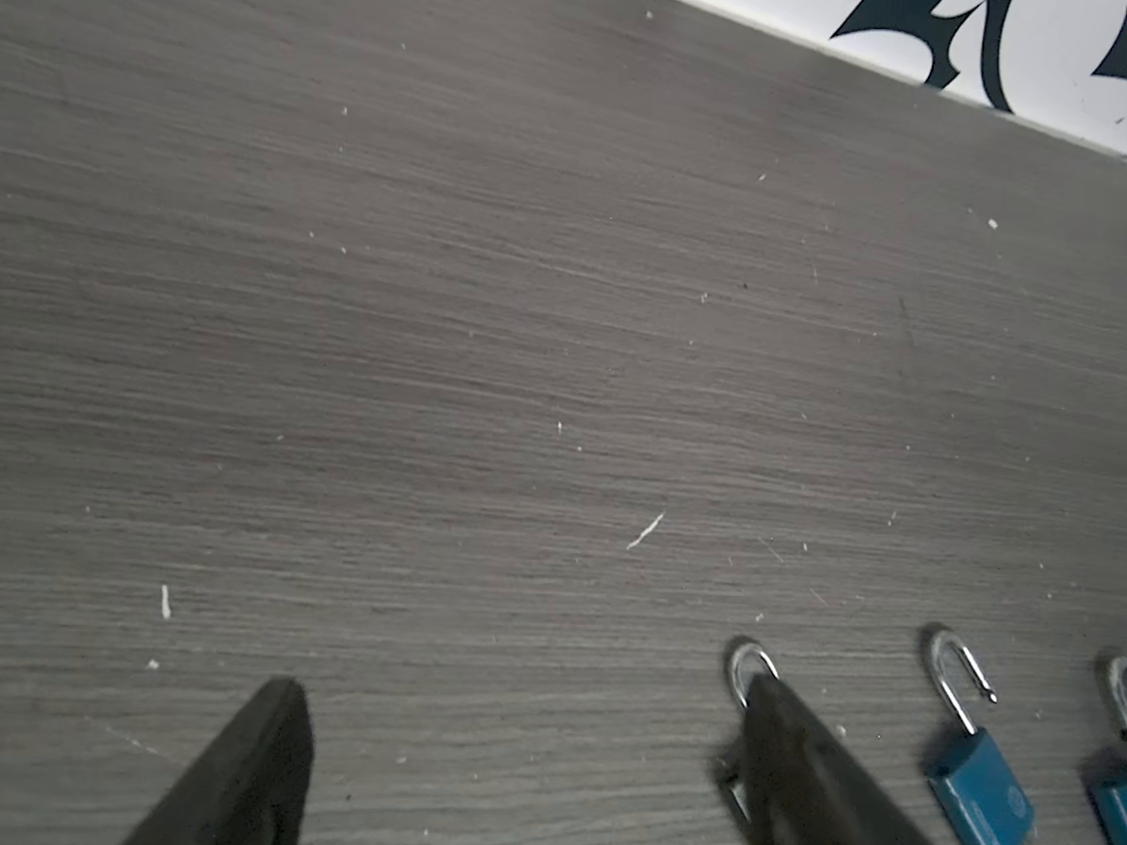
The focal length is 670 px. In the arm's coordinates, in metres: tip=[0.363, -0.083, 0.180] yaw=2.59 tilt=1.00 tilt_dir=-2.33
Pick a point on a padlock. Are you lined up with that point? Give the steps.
Padlock: pixel (973, 780)
Spot straight below the gripper: (359, 727)
Gap right in the picture ~ 0.255 m
Gap up in the picture ~ -0.020 m
Picture right, in the arm's axes = (cos(yaw), sin(yaw)) = (cos(2.59), sin(2.59)) = (-0.852, 0.524)
Picture up, in the arm's axes = (-sin(yaw), cos(yaw)) = (-0.524, -0.852)
Move = gap right * picture right + gap up * picture up = 0.255 * (-0.852, 0.524) + (-0.020) * (-0.524, -0.852) = (-0.207, 0.151) m
New position = tip + move = (0.363, -0.083) + (-0.207, 0.151) = (0.156, 0.068) m
Length of the move = sqrt((-0.207)**2 + 0.151**2) = 0.256 m
Lined up (within 0.02 m)? 0.256 >= 0.02, so no
